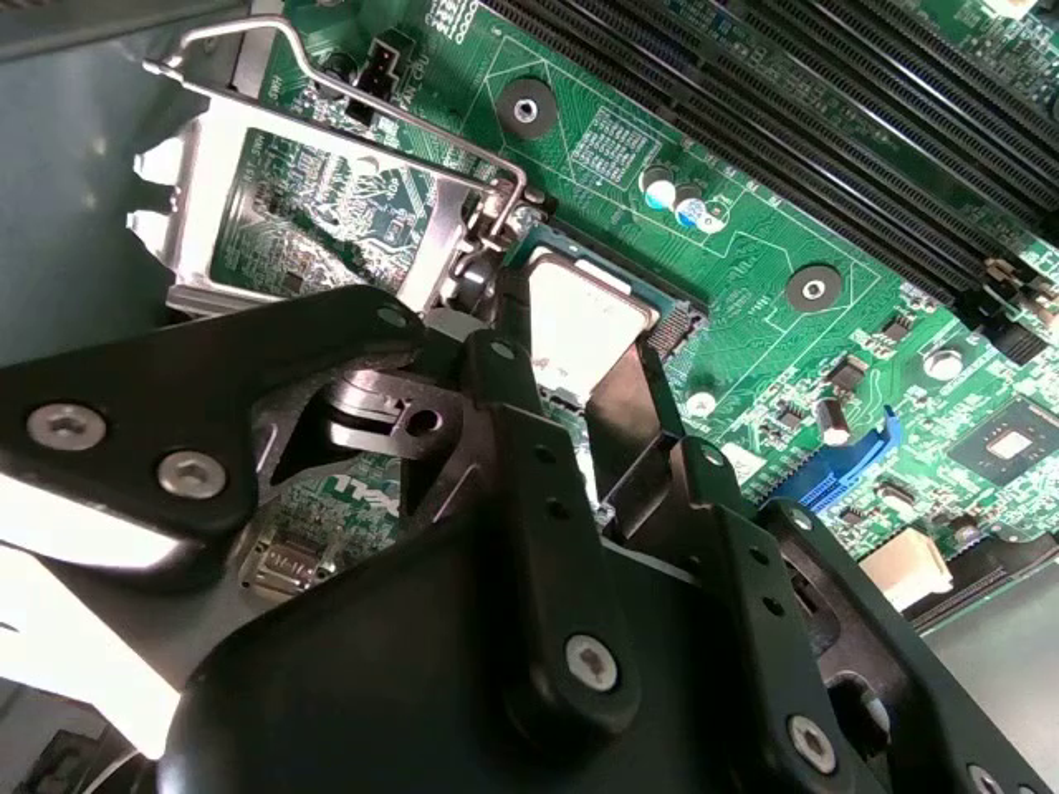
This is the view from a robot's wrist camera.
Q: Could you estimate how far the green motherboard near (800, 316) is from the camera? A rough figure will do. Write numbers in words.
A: Six inches
